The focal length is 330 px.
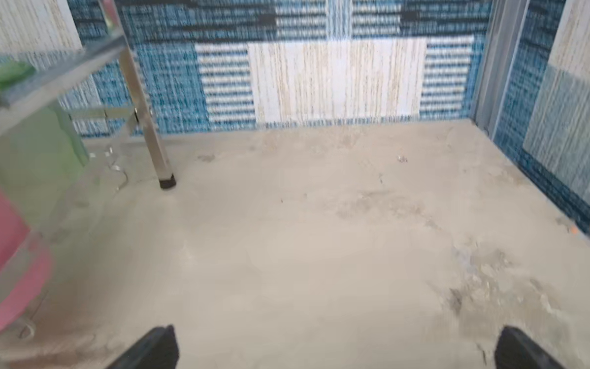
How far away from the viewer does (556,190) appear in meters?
0.371

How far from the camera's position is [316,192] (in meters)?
0.355

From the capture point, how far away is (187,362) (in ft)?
0.753

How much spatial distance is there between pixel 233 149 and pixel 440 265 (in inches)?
11.05

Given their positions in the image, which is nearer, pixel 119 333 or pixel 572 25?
pixel 119 333

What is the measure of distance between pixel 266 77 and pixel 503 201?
341 mm

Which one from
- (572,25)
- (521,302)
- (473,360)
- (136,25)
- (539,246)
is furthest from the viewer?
(136,25)

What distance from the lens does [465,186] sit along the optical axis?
1.124 feet

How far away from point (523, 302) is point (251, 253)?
8.50 inches

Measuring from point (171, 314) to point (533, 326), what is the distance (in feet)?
0.838

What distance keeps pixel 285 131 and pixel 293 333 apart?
28.4 centimetres

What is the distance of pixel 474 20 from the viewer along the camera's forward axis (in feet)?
1.410

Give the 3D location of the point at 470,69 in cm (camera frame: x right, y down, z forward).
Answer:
(26.6, -16.3, 46.5)

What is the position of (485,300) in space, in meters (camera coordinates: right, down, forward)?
(0.142, 0.081, 0.237)

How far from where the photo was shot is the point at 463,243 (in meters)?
0.283

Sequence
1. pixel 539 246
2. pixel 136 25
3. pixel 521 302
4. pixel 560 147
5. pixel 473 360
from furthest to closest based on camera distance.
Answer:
pixel 136 25 → pixel 560 147 → pixel 539 246 → pixel 521 302 → pixel 473 360

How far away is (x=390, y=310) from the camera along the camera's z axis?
0.241 metres

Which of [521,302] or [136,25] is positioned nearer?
[521,302]

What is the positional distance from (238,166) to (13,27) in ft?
1.091

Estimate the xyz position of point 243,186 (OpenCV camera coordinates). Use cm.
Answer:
(-5.3, 0.1, 37.3)

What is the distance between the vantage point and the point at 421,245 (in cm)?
28.5

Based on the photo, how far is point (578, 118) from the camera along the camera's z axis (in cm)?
32.6

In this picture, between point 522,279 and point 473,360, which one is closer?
point 473,360
